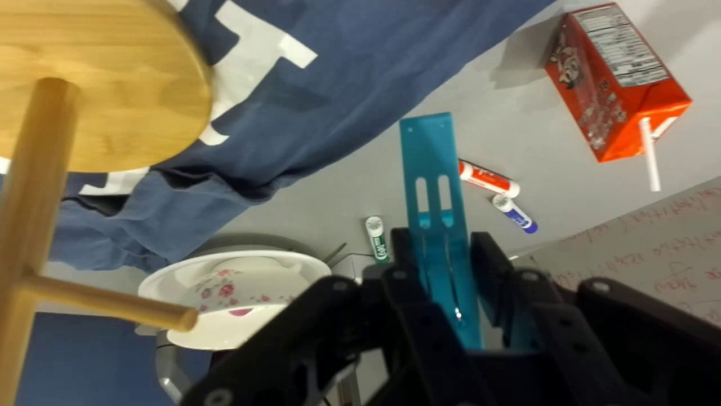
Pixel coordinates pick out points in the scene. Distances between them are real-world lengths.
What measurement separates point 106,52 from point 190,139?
0.076 metres

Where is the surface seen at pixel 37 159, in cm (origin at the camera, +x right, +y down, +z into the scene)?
(-15.5, -2.1, 19.8)

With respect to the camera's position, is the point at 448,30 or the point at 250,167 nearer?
the point at 448,30

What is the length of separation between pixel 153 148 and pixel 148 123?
0.083 ft

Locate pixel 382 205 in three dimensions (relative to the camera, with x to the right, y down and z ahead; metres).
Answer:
(0.023, 0.002, 0.442)

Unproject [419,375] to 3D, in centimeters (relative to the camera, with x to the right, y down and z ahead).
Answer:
(1.1, 3.3, 8.0)

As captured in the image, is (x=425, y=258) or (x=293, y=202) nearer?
(x=425, y=258)

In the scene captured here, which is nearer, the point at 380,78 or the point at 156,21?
the point at 156,21

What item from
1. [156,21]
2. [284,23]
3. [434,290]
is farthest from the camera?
[284,23]

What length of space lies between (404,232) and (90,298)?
5.35 inches

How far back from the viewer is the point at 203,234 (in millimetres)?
395

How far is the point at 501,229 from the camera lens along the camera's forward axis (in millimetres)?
555

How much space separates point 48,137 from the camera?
0.675 feet

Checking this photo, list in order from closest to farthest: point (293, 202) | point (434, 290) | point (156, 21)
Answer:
point (434, 290) < point (156, 21) < point (293, 202)

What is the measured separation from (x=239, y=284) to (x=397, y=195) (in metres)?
0.200

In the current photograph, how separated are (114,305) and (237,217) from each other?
0.239 metres

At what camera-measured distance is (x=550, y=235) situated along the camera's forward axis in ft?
2.022

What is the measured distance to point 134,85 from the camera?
0.770 feet

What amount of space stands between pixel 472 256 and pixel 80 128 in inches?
9.68

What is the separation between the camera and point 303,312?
0.352ft

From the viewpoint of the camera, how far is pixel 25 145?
7.89 inches

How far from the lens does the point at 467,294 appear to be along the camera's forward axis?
162 millimetres

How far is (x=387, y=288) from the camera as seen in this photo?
12.0 cm
